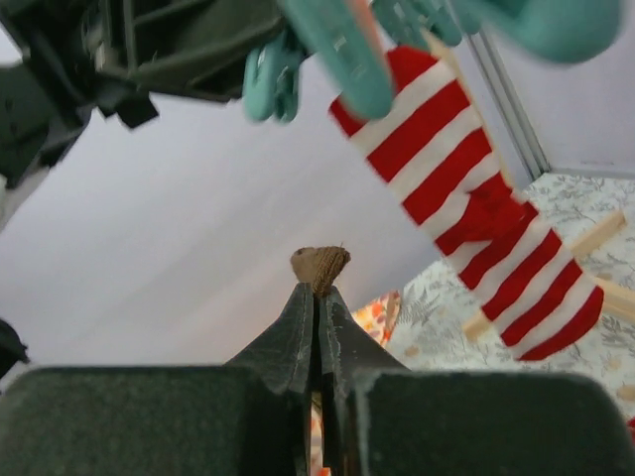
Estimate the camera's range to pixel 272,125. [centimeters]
70.3

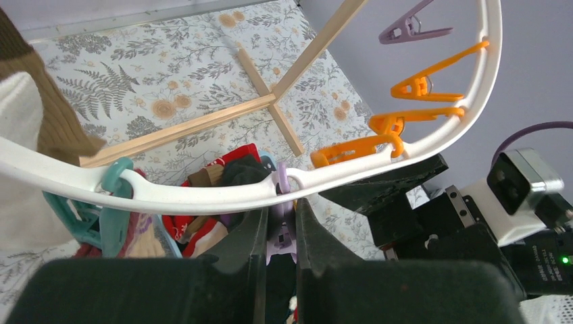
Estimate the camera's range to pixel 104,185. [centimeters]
10.0

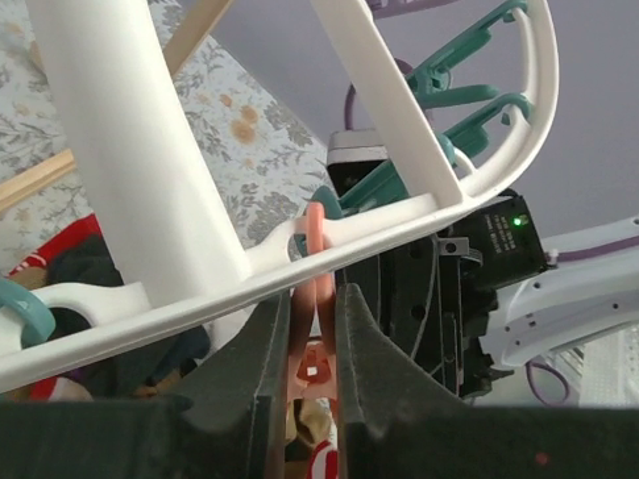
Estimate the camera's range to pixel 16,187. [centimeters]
50.7

